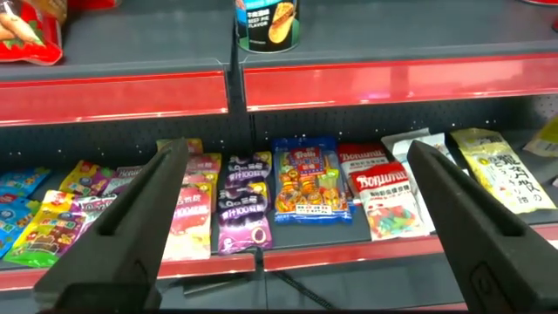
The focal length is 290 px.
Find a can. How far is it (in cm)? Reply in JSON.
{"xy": [268, 17], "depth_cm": 25.4}
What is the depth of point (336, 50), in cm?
27.9
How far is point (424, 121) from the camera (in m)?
0.75
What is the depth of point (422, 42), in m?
0.29
